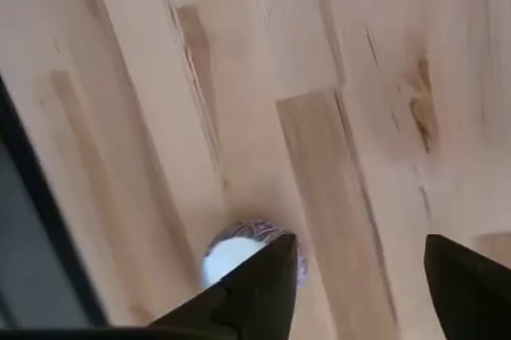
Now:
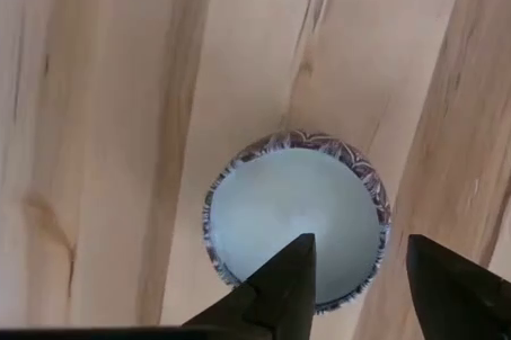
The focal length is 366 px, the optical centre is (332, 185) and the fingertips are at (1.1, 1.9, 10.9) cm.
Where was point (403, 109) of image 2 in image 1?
[285, 183]
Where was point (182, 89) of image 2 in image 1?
[170, 210]
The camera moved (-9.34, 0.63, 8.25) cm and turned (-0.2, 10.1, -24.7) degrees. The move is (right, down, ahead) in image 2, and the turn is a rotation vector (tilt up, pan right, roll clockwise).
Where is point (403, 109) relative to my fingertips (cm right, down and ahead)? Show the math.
Same point in image 1: (285, 183)
Lens distortion: small
Without the rotation = (285, 183) rotated by (0.2, -10.1, 24.7) degrees = (225, 147)
Disparity in x = 225 - 403 = -178 px
Pixels from centre = 225 - 332 = -107 px
Depth = (focal length * move right - pixels from centre * move ahead) / disparity = (366 * (-9.34) - (-107) * 8.25) / (-178) = (-3418.44 - (-882.75)) / (-178) = -2535.69 / (-178) = 14.2 cm
Right of the camera = (x - centre x) * depth / focal length = (403 - 332) * 14.2 / 366 = 2.8 cm
Down from the camera = (y - centre y) * depth / focal length = (109 - 185) * 14.2 / 366 = -2.9 cm
From the fingertips = (right, down, depth) - fingertips = (2.8, -2.9, 14.2) - (1.1, 1.9, 10.9) = (1.7, -4.8, 3.3) cm
Would the fingertips close on that exact spot? no
